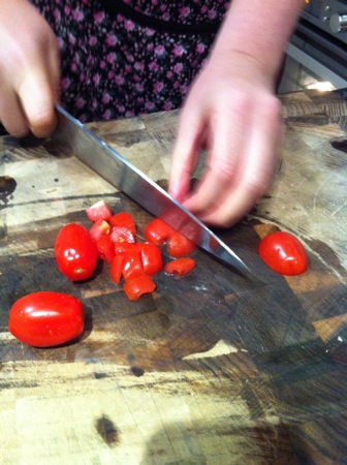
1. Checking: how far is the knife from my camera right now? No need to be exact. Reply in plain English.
I'd say 562 millimeters.
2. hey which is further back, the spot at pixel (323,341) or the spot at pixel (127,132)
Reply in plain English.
The spot at pixel (127,132).
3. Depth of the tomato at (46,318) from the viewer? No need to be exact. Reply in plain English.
About 495 millimeters.
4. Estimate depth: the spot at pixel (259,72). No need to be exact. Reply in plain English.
About 516 millimeters.
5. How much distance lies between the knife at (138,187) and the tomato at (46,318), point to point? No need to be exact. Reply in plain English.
They're about 122 millimeters apart.
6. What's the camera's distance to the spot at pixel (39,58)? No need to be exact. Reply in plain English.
The spot at pixel (39,58) sits about 534 millimeters away.
